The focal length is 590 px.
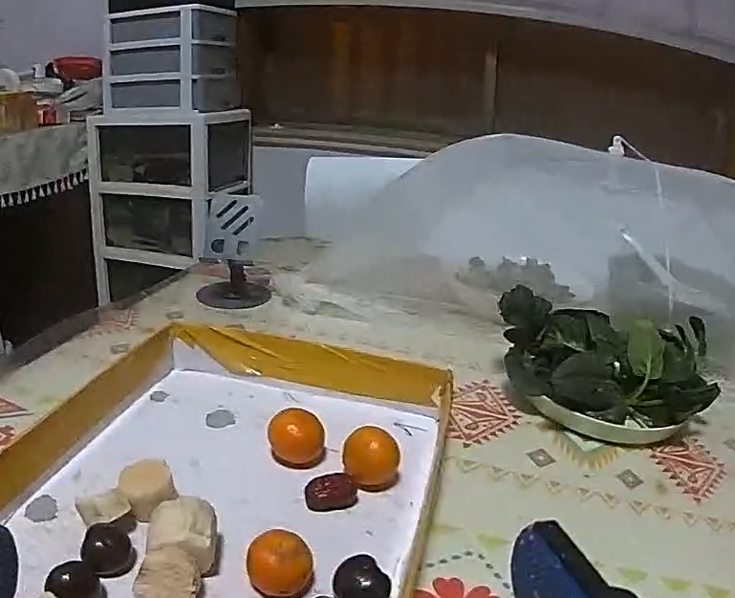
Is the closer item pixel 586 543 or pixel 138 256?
pixel 586 543

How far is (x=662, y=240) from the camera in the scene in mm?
639

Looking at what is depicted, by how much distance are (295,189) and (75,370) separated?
1358 millimetres

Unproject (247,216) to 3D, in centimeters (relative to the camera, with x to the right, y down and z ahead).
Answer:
(-12.7, -8.9, 61.6)

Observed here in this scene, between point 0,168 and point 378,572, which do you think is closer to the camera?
point 378,572

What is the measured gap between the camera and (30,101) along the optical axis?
4.509 feet

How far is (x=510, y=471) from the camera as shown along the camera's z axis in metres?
0.391

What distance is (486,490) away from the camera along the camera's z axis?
14.51 inches

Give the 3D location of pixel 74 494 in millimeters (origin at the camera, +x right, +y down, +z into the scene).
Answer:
(-176, 118, 310)

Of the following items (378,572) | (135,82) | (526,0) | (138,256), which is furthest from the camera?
(138,256)

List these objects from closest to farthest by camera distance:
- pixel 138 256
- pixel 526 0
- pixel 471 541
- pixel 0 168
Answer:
1. pixel 471 541
2. pixel 0 168
3. pixel 526 0
4. pixel 138 256

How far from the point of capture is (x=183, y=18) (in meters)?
1.394

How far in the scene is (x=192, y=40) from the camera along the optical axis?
1414mm

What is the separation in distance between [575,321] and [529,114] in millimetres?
1275

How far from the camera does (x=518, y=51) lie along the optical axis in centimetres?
153.7

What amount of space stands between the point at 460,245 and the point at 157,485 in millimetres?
461

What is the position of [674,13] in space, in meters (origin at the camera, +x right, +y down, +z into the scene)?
(0.833, -0.750, 1.263)

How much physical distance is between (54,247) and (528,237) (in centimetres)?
154.9

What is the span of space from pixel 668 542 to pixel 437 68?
60.95 inches

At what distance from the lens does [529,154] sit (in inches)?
26.32

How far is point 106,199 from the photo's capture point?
1616mm

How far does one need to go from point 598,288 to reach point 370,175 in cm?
56.9

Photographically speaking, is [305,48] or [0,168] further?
[305,48]
